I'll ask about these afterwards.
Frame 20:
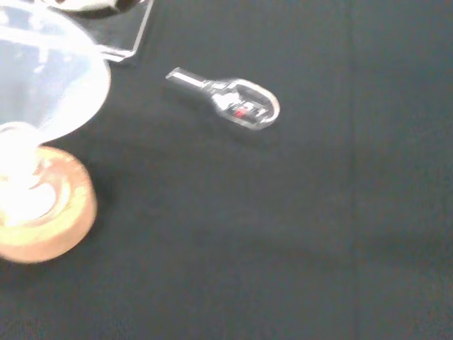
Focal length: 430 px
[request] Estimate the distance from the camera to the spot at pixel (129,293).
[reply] 30.1 centimetres.
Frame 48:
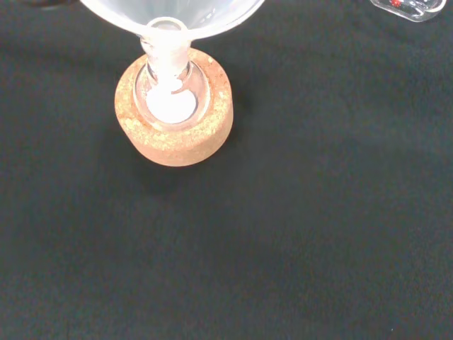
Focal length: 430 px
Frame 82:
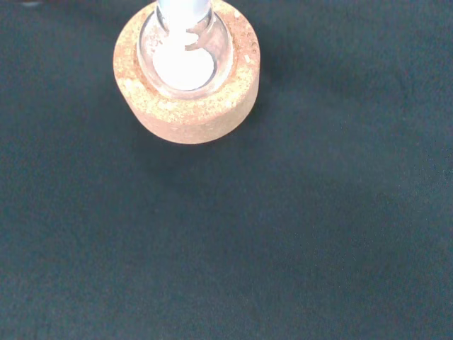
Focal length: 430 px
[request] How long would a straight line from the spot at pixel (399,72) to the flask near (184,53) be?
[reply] 12.9 centimetres.
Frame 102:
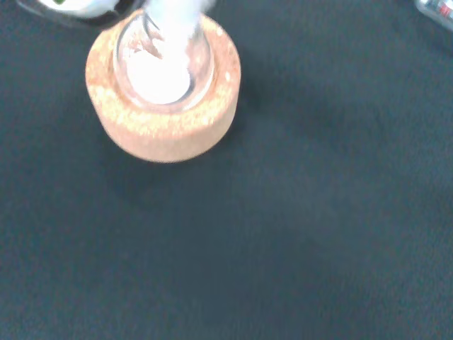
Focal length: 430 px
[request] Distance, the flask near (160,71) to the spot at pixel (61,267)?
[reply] 10.6 centimetres.
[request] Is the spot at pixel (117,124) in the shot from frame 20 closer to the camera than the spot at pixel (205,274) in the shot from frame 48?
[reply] No.
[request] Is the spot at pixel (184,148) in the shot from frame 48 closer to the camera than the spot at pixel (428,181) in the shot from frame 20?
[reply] Yes.
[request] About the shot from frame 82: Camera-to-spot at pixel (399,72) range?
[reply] 25.7 centimetres.
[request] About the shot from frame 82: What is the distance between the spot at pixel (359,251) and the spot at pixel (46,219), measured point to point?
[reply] 16.9 centimetres.
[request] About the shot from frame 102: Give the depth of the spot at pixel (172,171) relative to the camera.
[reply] 23.2 centimetres.
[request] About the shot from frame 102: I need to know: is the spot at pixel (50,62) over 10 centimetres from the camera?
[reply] Yes.
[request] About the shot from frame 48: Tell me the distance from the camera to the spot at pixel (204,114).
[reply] 28.5 centimetres.
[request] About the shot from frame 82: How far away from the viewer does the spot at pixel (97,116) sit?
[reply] 25.4 centimetres.
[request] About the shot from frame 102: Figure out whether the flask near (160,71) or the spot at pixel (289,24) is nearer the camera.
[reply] The flask near (160,71).
